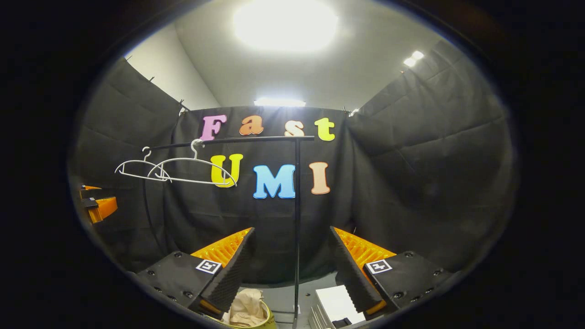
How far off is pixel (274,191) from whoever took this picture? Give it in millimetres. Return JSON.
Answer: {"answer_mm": 1070}
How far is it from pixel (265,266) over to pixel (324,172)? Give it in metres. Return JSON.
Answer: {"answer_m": 1.013}
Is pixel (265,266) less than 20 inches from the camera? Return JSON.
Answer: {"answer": false}
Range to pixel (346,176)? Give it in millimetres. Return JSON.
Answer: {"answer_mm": 1120}
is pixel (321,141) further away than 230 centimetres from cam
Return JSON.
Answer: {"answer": false}
